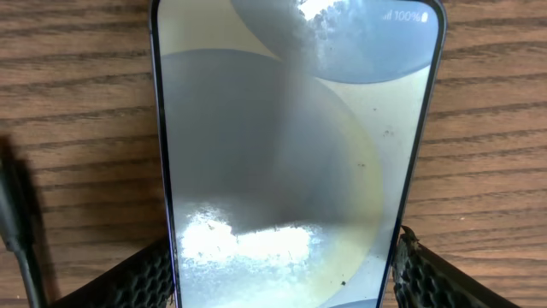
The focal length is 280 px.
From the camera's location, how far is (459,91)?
89mm

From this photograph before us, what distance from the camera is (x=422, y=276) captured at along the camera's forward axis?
0.079 m

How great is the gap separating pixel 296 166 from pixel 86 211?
68mm

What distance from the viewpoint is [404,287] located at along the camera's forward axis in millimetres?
88

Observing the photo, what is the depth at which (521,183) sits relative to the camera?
4.09 inches

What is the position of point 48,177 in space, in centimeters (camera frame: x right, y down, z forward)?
(-6.8, 0.7, 8.3)

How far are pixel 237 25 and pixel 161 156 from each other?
4.3cm

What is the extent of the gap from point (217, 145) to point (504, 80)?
0.310 ft

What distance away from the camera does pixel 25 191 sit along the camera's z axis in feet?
0.274

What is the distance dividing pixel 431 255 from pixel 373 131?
0.040 m

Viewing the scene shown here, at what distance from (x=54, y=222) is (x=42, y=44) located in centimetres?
5.4

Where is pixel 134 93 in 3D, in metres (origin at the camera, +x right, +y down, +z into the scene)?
(-0.039, -0.017, 0.078)

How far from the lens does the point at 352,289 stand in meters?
0.098

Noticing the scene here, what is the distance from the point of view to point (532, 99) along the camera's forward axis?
93 mm

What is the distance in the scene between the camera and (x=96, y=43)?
7.3 centimetres

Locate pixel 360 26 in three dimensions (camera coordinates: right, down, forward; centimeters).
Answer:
(2.2, -3.3, 7.2)

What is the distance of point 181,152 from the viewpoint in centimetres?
8.1
